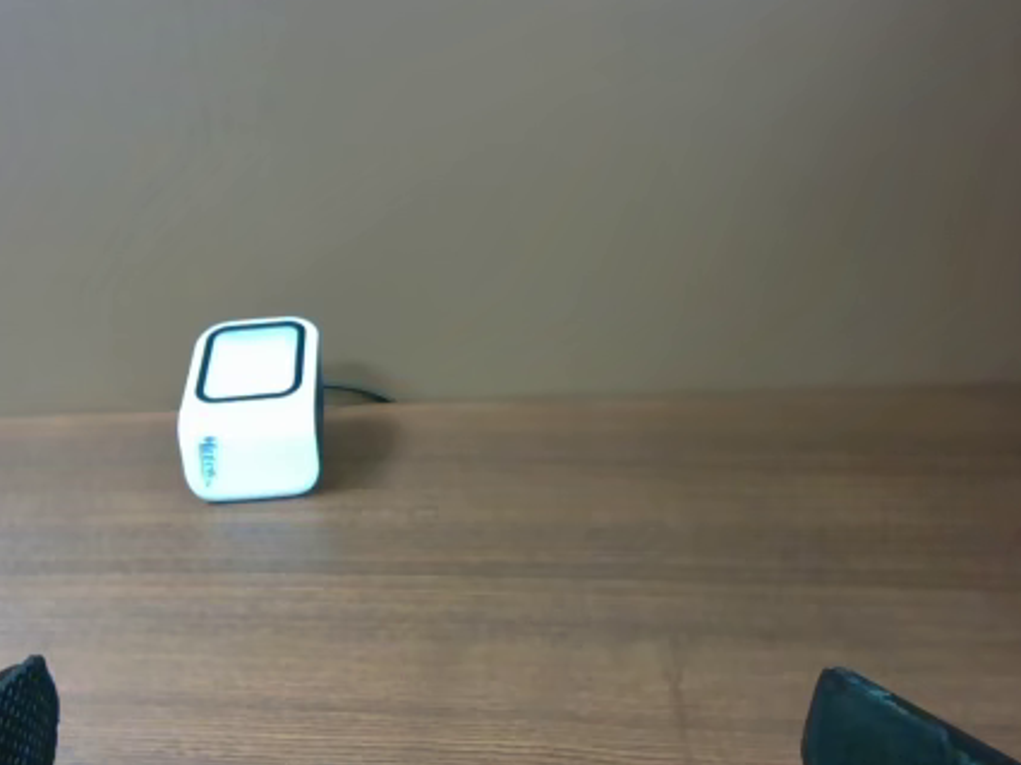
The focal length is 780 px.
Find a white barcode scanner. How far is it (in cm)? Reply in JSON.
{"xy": [250, 413], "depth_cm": 50.3}
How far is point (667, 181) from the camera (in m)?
0.552
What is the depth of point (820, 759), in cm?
9.1
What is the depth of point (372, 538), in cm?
46.9
